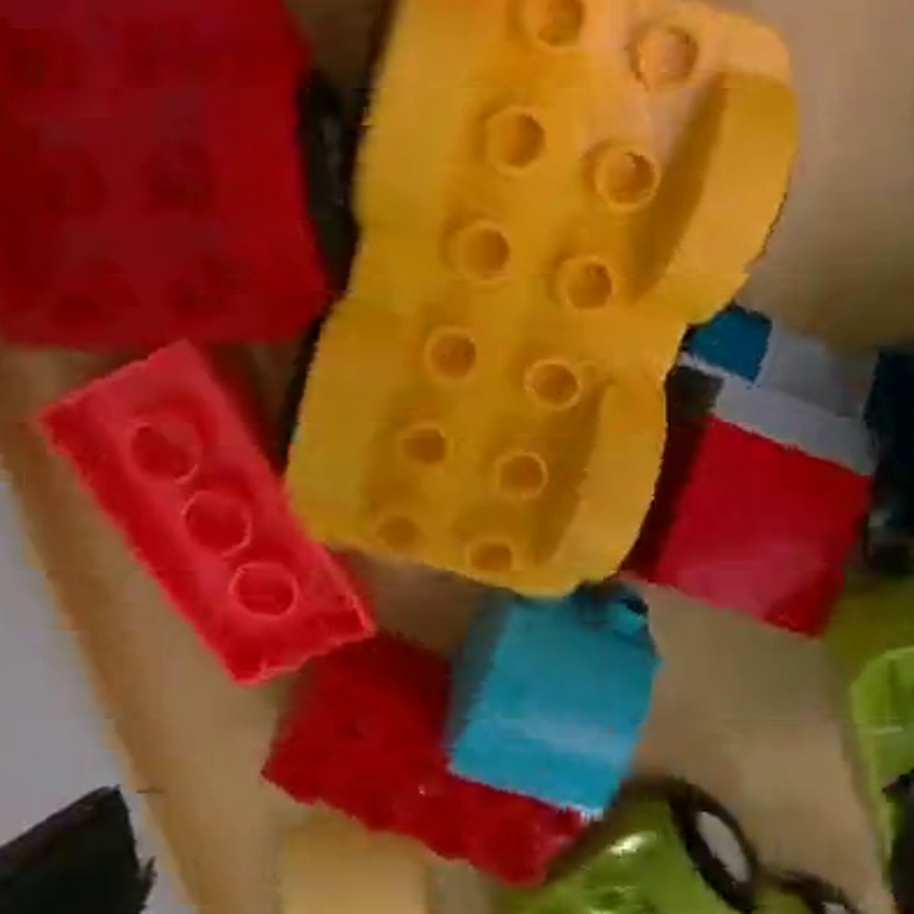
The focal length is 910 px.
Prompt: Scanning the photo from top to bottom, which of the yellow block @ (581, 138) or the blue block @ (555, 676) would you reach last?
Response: The blue block.

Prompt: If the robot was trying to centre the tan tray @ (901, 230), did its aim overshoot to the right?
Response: No.

